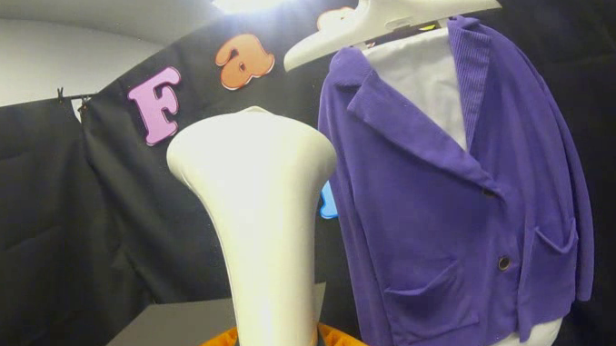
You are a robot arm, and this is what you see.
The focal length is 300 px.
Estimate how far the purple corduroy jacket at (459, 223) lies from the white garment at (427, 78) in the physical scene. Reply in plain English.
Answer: The distance from the white garment at (427, 78) to the purple corduroy jacket at (459, 223) is 22.4 cm.
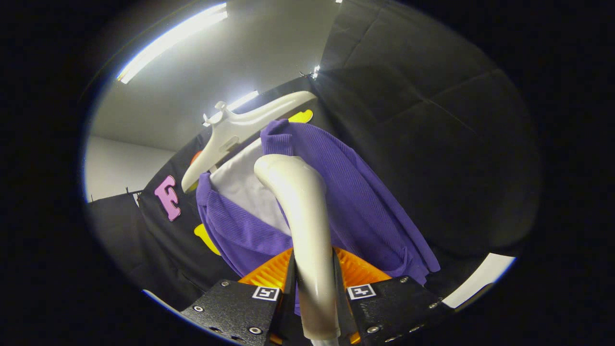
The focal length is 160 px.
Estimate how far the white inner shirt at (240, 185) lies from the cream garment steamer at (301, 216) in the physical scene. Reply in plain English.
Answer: The distance from the cream garment steamer at (301, 216) to the white inner shirt at (240, 185) is 17.9 cm.
